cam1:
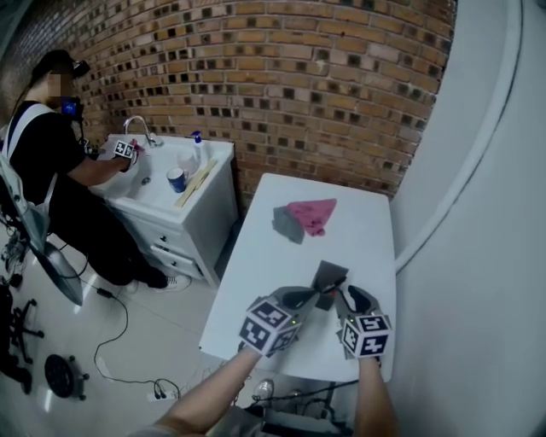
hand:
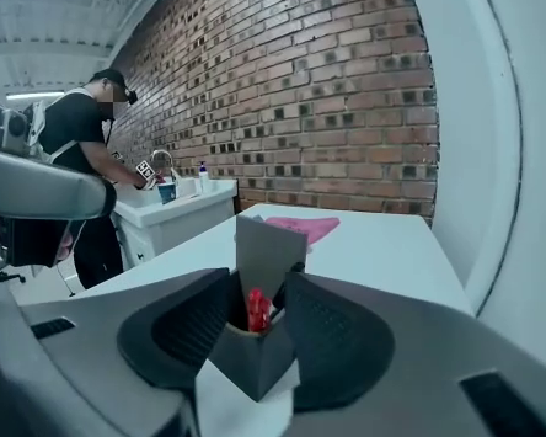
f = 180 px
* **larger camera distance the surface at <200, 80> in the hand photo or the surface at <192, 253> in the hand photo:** surface at <200, 80> in the hand photo
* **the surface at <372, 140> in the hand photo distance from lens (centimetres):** 55.4
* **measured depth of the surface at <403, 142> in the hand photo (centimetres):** 50.6
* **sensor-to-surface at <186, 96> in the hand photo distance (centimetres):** 91.7
